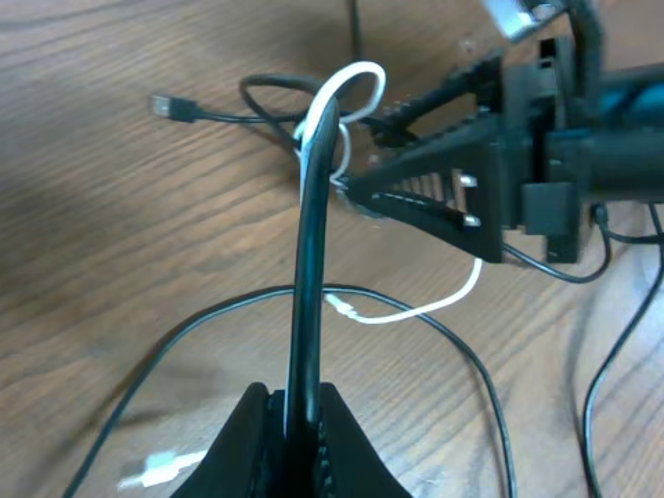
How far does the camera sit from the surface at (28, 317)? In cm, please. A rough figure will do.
approximately 24 cm
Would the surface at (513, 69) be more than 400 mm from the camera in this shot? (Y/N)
N
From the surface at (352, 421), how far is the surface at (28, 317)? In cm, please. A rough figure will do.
approximately 24 cm
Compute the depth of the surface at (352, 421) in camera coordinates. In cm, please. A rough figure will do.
approximately 7 cm
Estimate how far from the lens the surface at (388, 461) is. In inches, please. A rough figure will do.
approximately 11 in
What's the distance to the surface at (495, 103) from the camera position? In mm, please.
approximately 231 mm
